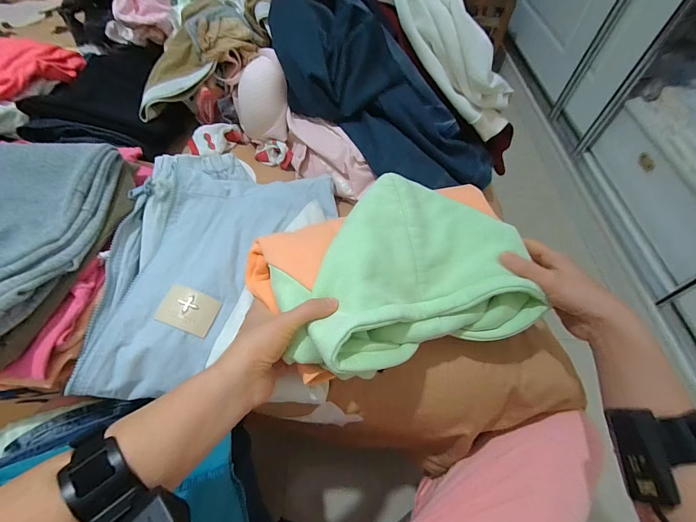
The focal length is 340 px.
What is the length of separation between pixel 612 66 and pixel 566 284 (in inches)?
44.33

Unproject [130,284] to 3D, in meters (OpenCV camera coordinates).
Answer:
(-0.259, 0.027, 0.402)

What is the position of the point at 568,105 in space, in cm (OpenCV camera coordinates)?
(80.6, -56.6, 123.3)

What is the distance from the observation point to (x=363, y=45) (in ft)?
1.708

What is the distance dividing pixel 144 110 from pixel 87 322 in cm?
33.9

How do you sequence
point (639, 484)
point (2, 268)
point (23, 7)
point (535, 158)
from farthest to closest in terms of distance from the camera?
point (535, 158), point (23, 7), point (2, 268), point (639, 484)

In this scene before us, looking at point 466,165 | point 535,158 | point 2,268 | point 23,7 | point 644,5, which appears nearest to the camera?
point 2,268

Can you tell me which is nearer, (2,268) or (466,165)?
(2,268)

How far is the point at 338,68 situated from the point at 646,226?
3.451 ft

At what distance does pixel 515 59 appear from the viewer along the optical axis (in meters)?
1.492

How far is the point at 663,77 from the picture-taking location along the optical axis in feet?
3.216

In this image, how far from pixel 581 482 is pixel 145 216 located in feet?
2.121

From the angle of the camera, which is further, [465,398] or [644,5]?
[644,5]

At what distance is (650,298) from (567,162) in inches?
21.04

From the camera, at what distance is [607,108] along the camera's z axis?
110.4 cm

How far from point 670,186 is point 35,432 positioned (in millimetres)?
1432

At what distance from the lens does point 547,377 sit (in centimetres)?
42.5

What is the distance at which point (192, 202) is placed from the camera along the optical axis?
0.435 m

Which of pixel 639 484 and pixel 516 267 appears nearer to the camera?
pixel 639 484

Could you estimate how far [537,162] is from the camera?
1.387 meters

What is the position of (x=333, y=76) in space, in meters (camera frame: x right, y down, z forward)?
(-0.022, -0.280, 0.514)

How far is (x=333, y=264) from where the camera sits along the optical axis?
0.355 metres

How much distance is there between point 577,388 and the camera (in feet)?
1.420
